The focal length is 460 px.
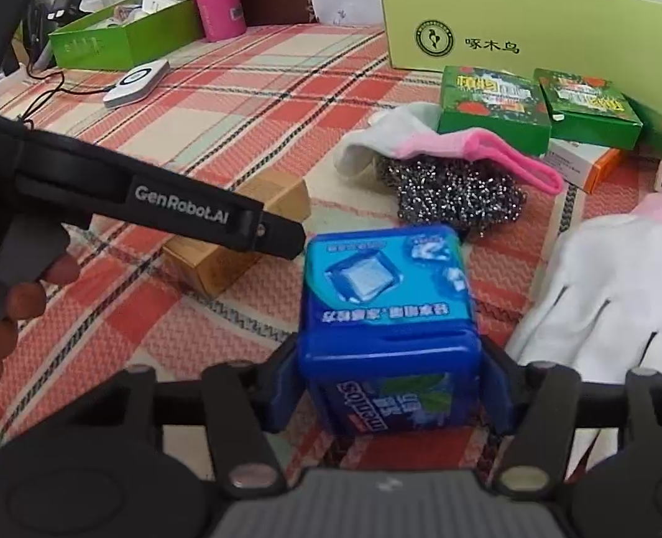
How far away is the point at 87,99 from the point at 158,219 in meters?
0.505

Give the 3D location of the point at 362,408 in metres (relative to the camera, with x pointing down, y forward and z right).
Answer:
(0.040, 0.129, 0.008)

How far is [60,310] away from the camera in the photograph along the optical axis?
0.240m

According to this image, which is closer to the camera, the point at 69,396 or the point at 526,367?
the point at 526,367

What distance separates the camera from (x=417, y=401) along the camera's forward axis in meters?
0.125

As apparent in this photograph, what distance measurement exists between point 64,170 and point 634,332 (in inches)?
7.46

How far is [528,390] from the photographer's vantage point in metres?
0.092

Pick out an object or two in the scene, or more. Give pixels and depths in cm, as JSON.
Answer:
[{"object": "blue mint box", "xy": [387, 307], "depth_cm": 12.5}, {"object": "tan carton", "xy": [215, 265], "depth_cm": 22.1}, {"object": "green tray", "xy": [126, 33], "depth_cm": 52.8}]

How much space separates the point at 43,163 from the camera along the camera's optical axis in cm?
11.6

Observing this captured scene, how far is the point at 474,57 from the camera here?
34.5cm

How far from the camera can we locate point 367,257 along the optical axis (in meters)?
0.139

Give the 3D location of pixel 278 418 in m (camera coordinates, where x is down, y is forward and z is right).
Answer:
(0.033, 0.098, -0.012)

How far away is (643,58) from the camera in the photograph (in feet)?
0.865

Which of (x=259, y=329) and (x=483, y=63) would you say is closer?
(x=259, y=329)

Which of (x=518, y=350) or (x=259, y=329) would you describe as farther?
(x=259, y=329)

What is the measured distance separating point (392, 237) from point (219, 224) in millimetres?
58

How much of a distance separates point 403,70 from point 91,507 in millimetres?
412

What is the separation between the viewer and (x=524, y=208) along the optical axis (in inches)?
9.25
